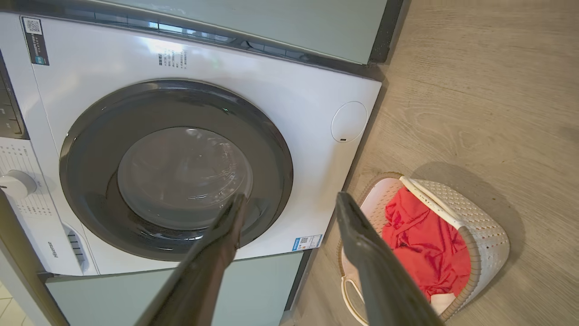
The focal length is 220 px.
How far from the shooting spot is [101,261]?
565 millimetres

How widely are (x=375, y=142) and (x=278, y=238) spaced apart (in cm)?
43.1

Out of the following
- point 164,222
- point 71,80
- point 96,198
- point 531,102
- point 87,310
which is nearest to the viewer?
point 531,102

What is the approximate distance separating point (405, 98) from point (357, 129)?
0.139 metres

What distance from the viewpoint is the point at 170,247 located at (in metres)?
0.584

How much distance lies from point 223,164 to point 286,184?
16.9 centimetres

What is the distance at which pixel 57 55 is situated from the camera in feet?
1.167

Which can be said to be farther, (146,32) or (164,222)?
(164,222)

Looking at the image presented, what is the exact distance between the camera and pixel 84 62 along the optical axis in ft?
1.220

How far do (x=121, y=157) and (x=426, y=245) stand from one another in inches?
24.61

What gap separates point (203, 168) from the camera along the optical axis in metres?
0.552

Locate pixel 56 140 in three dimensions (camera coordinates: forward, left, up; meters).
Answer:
(0.409, 0.441, 0.042)

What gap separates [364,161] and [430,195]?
1.102 feet

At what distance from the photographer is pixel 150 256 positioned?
1.860ft

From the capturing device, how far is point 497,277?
0.353 m

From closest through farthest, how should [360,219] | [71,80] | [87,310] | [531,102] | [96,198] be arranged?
[360,219] < [531,102] < [71,80] < [96,198] < [87,310]

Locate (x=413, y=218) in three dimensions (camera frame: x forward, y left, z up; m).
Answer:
(0.421, -0.239, -0.105)

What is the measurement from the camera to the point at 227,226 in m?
0.092

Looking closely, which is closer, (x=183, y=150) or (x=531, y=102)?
(x=531, y=102)

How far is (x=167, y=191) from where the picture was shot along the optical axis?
54.8cm

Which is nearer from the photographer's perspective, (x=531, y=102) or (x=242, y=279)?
(x=531, y=102)

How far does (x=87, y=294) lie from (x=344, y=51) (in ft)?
3.111

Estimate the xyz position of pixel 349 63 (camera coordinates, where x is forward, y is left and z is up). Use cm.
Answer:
(55.1, -15.3, 24.6)
